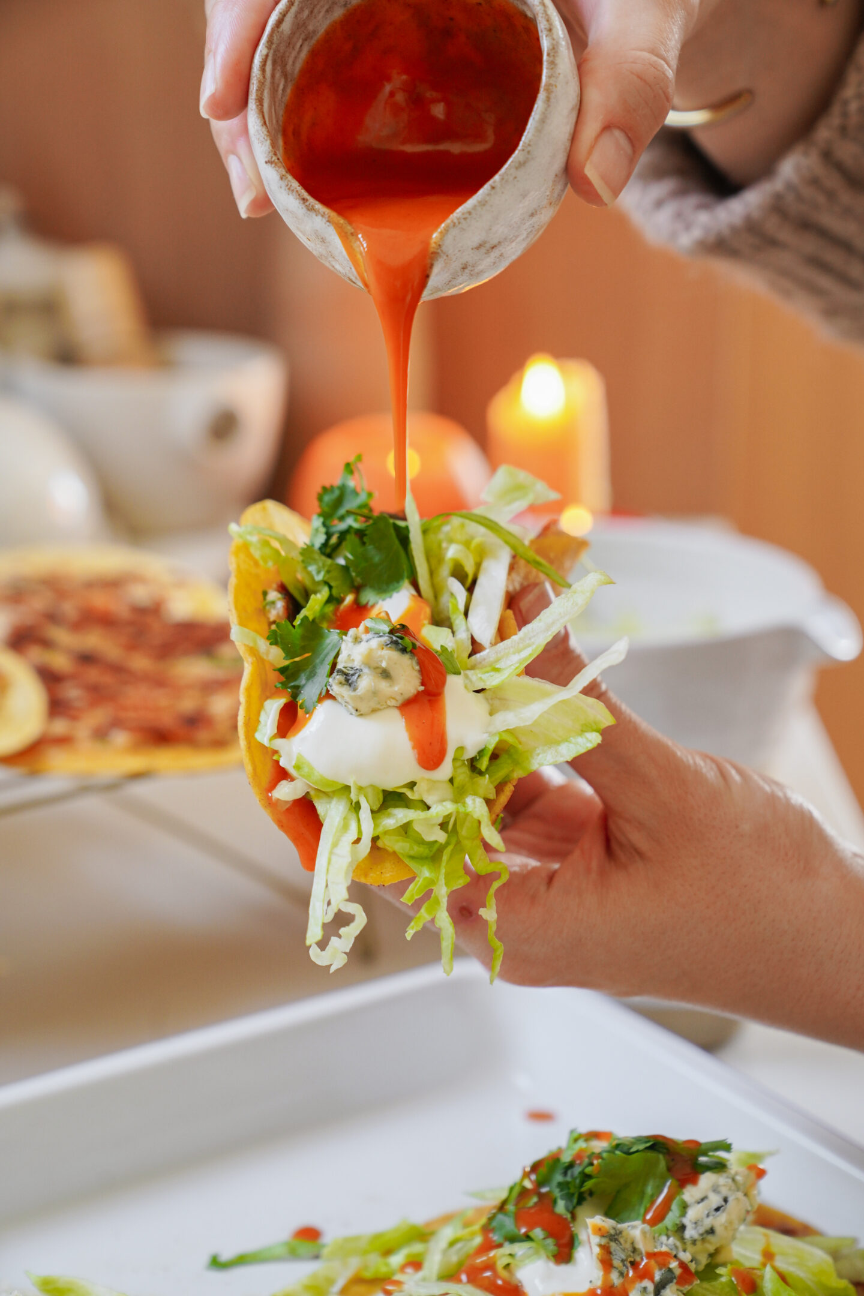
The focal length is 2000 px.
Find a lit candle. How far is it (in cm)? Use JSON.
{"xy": [428, 464], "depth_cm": 97.0}
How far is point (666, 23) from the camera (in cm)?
46.1
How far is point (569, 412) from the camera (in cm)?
94.7
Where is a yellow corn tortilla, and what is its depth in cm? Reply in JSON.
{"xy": [270, 678], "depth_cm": 49.0}
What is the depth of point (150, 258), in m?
1.26
